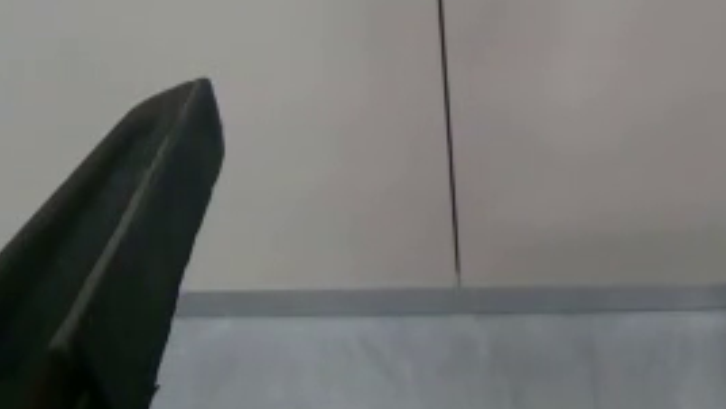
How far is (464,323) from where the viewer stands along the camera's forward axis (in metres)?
0.85

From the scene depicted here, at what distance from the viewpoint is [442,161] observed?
0.64m

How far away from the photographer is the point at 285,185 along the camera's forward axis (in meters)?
0.67

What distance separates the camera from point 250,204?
69.0cm

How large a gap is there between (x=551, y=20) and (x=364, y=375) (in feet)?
1.36

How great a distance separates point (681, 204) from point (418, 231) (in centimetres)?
20.8

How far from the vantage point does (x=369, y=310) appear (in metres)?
0.87

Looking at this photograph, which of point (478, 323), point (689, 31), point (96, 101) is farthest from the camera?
point (478, 323)

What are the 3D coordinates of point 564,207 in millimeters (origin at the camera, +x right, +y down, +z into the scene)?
(157, 2, 672)

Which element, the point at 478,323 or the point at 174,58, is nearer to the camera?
the point at 174,58

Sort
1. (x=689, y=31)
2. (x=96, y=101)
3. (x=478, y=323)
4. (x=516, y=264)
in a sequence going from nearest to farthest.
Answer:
(x=689, y=31) < (x=96, y=101) < (x=516, y=264) < (x=478, y=323)

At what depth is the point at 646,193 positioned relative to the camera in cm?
65.5

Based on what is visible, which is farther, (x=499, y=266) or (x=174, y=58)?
(x=499, y=266)

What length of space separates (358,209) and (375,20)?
0.594 ft

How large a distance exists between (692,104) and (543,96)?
0.344ft

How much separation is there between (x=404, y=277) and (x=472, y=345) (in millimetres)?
131

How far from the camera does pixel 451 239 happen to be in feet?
2.34

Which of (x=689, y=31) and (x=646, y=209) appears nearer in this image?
(x=689, y=31)

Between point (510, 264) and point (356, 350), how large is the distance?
0.638 ft

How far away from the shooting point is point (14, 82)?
60.9 cm

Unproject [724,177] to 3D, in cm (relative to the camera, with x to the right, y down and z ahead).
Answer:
(27.3, -2.0, 63.5)

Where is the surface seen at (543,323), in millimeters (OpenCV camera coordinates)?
(175, 114, 841)

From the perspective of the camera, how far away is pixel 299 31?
565mm
